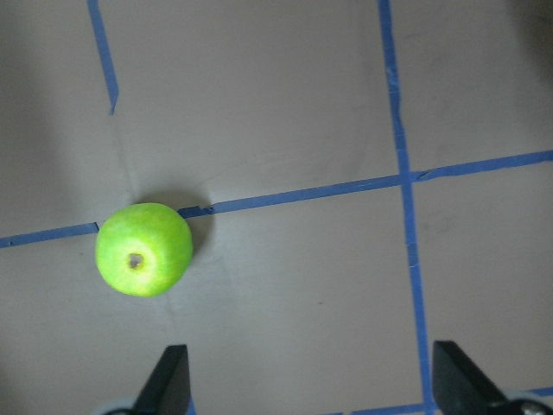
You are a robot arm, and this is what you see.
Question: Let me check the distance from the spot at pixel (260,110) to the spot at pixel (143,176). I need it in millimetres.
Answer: 123 millimetres

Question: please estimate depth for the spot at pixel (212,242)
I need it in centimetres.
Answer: 37.9 centimetres

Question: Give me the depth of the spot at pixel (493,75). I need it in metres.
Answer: 0.336 metres

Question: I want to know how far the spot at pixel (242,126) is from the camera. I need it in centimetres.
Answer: 35.3 centimetres

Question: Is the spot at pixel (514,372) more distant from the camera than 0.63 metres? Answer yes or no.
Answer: no

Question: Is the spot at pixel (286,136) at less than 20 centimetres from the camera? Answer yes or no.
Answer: no

